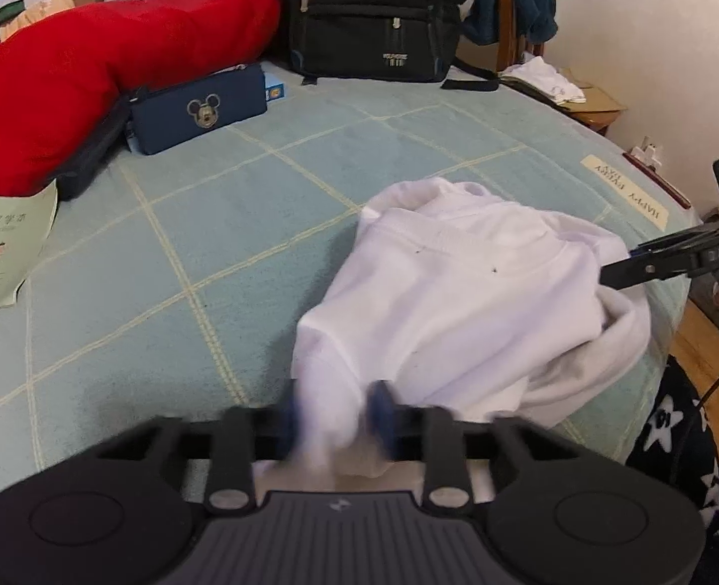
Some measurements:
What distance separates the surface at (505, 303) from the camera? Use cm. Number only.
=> 17.2
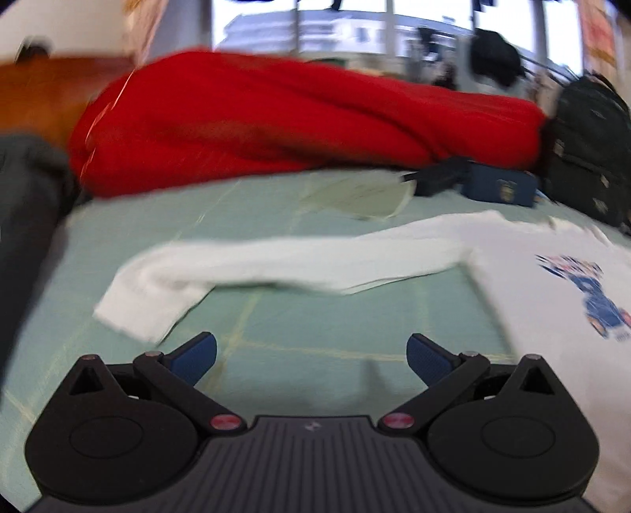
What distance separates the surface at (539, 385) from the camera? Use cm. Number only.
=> 6.3
